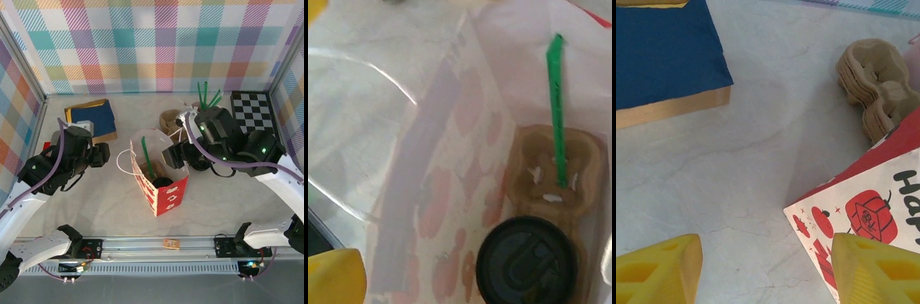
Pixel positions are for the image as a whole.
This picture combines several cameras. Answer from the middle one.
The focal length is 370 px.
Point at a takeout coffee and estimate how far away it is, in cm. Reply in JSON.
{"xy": [527, 269], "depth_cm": 31.0}
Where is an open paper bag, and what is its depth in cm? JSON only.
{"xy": [450, 145], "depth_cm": 28.9}
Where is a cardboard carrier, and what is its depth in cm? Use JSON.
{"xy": [539, 169], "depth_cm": 46.1}
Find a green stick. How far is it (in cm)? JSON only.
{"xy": [558, 113], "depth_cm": 34.8}
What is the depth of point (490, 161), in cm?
38.2
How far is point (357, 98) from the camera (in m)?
0.566
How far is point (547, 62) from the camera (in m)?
0.301
